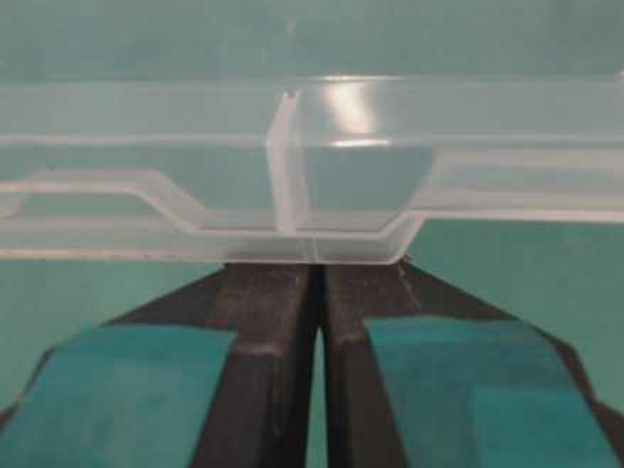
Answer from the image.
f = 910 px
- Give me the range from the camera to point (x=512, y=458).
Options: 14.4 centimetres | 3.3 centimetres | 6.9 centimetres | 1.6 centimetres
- 6.9 centimetres
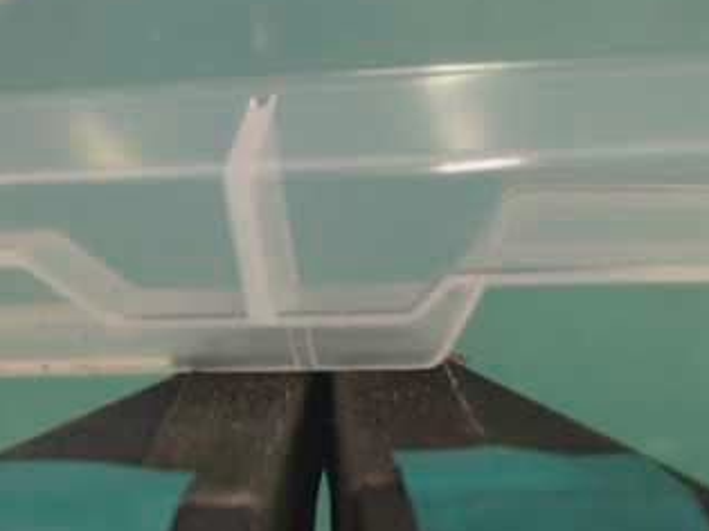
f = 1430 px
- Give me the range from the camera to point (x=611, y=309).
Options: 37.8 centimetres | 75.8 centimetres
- 37.8 centimetres
